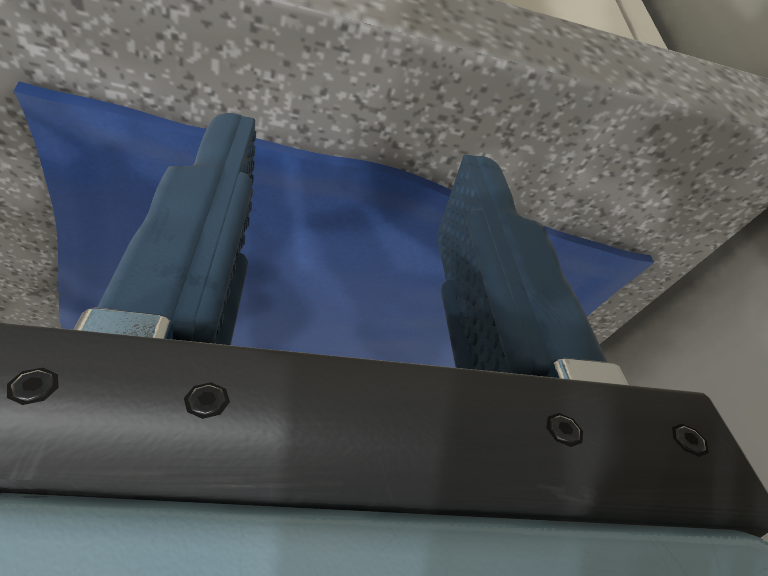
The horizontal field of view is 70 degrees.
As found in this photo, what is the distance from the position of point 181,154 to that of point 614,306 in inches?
9.01

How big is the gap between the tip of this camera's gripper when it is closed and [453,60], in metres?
0.06

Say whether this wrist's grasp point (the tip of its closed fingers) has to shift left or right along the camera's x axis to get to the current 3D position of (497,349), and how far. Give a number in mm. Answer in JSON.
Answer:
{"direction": "right", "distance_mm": 31}

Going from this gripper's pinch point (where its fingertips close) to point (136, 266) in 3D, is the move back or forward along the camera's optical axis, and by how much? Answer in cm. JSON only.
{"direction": "back", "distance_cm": 6.3}

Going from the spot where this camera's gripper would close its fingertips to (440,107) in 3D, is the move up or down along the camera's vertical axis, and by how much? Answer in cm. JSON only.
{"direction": "up", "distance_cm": 3.4}

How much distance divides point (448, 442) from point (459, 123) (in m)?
0.15

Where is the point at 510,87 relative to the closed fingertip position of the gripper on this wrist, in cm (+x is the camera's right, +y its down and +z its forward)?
(5.1, -3.8, 3.3)

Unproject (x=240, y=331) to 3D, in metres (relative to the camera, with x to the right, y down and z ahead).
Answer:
(-0.081, 0.025, 0.308)

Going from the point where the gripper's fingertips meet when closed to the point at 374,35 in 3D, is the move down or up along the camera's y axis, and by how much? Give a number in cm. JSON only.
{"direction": "up", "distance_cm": 4.9}

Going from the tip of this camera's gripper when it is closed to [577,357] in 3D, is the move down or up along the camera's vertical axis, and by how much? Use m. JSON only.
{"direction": "down", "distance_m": 0.041}

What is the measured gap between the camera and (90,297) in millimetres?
277

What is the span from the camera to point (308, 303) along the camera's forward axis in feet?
0.93

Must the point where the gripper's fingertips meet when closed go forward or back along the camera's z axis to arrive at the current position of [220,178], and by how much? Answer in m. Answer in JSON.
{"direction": "back", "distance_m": 0.038}

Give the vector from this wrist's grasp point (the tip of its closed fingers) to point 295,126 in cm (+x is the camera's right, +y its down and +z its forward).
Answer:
(-2.4, -2.9, 4.6)

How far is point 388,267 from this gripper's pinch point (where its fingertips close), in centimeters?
11.1

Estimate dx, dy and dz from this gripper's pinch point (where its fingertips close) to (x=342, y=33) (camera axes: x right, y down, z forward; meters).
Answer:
(-0.005, -0.049, 0.017)

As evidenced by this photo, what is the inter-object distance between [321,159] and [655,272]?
0.579 feet

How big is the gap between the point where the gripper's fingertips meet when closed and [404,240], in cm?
9.4

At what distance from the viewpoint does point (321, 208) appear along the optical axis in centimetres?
22.6

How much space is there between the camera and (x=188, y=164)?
0.20 meters
